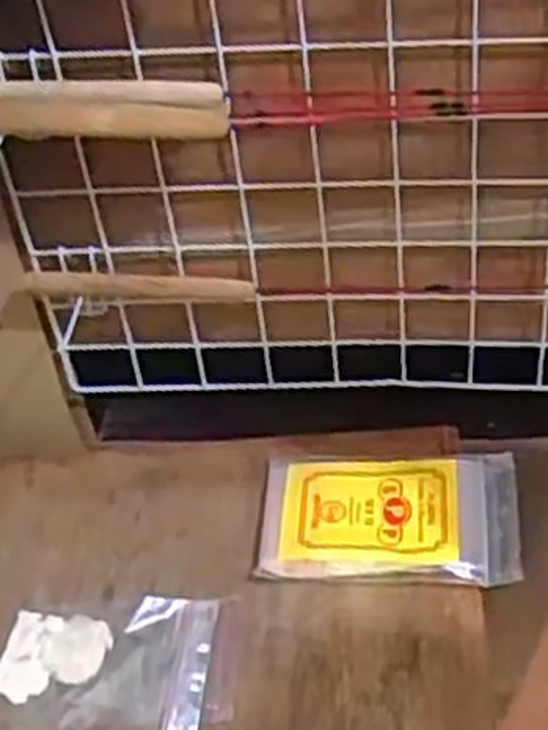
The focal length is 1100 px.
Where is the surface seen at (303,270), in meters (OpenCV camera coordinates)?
(0.024, -0.076, 0.880)

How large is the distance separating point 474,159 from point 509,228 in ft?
0.235

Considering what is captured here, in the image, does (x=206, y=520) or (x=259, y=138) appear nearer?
(x=259, y=138)

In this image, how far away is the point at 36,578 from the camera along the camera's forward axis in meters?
0.862

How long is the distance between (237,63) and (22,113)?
0.492 ft

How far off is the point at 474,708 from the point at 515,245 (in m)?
0.344

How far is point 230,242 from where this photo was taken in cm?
87.0

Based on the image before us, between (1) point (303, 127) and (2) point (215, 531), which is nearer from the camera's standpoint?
(1) point (303, 127)

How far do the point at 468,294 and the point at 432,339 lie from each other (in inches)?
2.37

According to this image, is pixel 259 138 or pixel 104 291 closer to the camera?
pixel 259 138

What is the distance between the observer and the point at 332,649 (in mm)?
793

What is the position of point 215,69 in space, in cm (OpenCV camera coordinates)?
(-4.1, -20.7, 76.4)

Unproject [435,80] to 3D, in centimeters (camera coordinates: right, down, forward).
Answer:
(11.2, -19.8, 74.9)

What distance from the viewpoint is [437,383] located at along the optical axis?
95.6cm

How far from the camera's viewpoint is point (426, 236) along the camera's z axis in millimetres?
849

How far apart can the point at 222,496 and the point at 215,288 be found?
0.166 metres

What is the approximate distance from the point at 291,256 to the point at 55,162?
0.633 feet

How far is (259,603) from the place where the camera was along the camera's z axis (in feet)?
2.724

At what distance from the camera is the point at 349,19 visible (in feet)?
2.392

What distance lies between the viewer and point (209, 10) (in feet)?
2.420

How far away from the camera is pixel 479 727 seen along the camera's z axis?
0.738 metres
